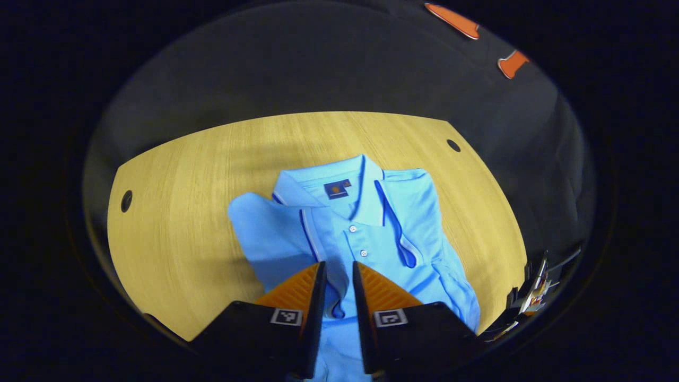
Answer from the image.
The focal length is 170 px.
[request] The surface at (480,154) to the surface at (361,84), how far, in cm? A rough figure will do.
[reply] 59
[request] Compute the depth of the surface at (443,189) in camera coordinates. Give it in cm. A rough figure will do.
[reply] 29
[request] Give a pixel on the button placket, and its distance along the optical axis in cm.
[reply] (356,241), 21 cm
